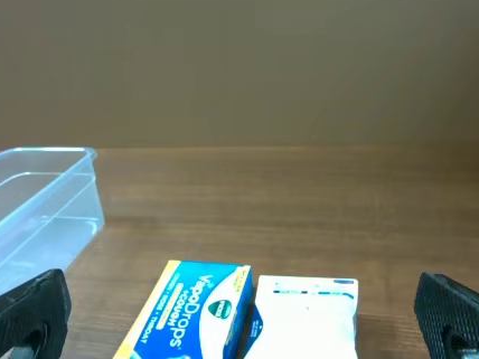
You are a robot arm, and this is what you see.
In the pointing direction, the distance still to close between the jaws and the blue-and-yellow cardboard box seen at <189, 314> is 13.3 centimeters.
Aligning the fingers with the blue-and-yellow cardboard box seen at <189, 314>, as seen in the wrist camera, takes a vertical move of 15.8 centimeters down.
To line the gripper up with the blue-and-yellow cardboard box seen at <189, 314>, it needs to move 4.9 centimeters left.
